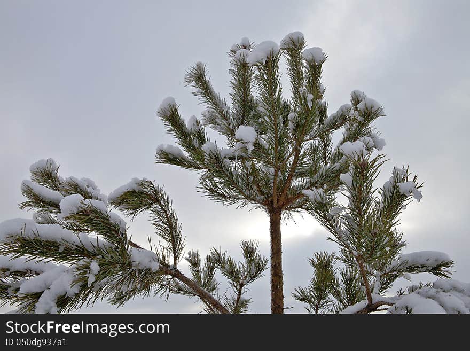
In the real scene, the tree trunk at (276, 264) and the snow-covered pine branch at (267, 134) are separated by 370 mm, point to point.
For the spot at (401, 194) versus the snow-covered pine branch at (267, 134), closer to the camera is the spot at (401, 194).
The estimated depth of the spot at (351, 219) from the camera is 831 mm.
